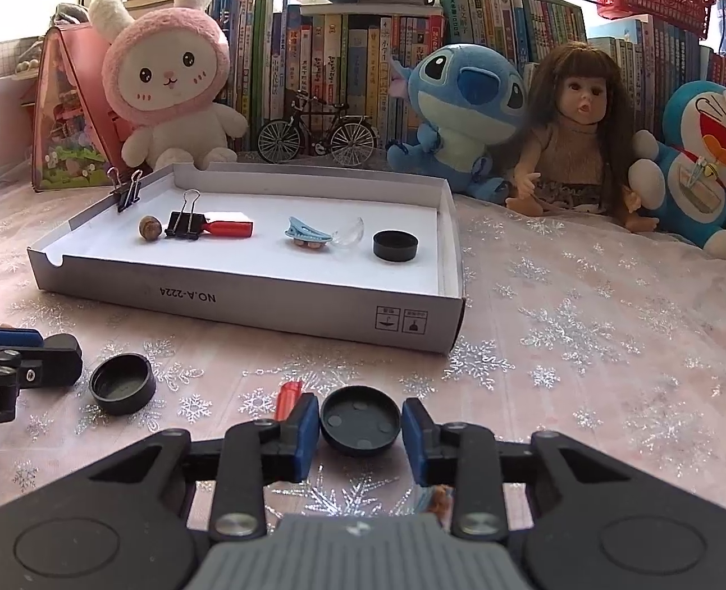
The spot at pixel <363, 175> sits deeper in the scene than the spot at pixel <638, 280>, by 9.1 cm.
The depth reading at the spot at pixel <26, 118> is 54.8 cm.
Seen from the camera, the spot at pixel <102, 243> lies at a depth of 30.5 cm.
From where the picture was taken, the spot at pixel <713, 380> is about 20.1 cm away.
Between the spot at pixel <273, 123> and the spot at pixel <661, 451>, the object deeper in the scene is the spot at pixel <273, 123>.
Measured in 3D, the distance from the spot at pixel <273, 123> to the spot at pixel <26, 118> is 51.8 cm.
